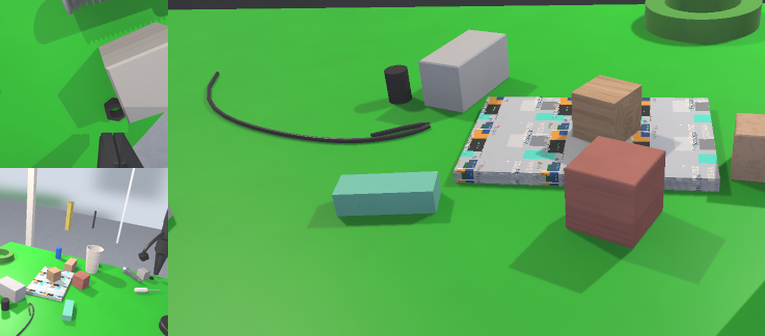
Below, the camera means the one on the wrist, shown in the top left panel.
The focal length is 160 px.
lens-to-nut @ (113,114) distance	12.8 cm
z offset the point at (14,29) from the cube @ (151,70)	2.7 cm
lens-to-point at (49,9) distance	9.3 cm
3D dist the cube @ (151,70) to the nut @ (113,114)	6.4 cm
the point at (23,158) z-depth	16.1 cm
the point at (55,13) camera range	9.5 cm
